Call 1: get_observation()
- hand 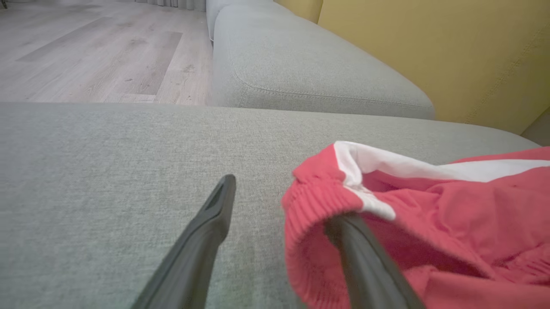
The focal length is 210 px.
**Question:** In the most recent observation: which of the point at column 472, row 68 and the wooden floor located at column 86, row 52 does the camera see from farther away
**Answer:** wooden floor located at column 86, row 52

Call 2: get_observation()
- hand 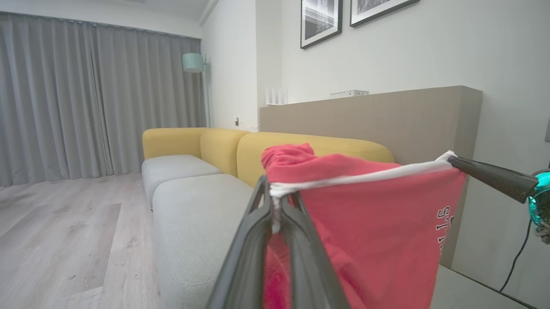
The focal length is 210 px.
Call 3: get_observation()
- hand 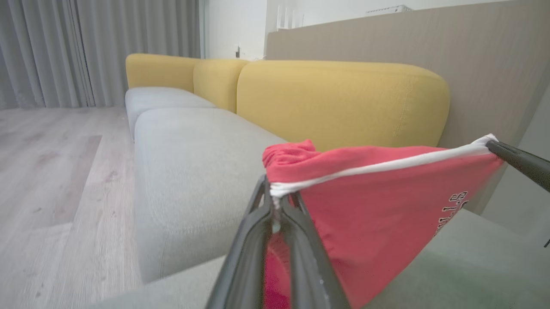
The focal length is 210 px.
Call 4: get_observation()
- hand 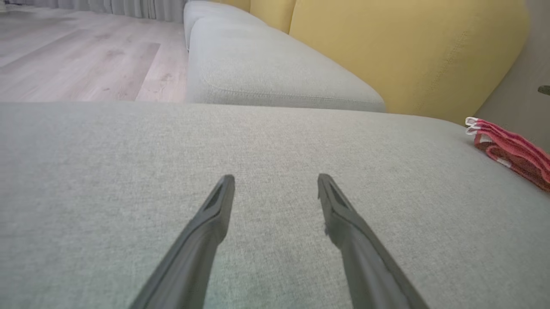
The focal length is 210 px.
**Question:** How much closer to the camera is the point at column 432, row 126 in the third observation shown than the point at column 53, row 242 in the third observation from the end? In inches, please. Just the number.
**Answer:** 25

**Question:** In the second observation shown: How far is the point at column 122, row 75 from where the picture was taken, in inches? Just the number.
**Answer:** 115

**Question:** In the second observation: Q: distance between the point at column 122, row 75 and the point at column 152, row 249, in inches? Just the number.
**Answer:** 112

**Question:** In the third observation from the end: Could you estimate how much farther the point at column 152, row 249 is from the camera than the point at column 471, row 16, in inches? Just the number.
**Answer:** 15

